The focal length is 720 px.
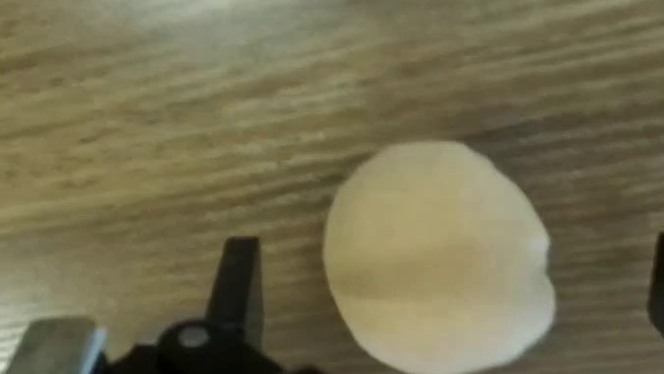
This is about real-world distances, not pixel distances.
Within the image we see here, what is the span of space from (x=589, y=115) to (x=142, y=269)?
0.124 meters

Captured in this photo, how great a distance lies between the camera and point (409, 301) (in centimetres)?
16.7

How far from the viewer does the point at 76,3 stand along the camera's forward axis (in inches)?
7.64

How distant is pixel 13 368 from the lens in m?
0.105

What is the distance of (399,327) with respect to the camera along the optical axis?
0.169 meters

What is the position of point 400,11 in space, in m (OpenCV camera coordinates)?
(0.017, -0.043, 0.177)

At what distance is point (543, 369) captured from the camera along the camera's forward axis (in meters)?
0.184

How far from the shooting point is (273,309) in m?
0.195

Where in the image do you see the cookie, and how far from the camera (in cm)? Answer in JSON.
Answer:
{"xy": [437, 260], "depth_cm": 16.5}

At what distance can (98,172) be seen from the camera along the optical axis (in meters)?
0.199

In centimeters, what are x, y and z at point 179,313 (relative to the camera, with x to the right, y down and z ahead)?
(-4.2, 3.5, 20.1)

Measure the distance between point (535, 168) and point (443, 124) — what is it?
25 millimetres

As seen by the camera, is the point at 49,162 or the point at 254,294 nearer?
the point at 254,294

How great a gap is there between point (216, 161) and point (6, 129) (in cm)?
6.2

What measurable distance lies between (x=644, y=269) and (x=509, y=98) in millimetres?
53

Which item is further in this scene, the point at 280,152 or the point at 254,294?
the point at 280,152

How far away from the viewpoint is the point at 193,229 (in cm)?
19.6
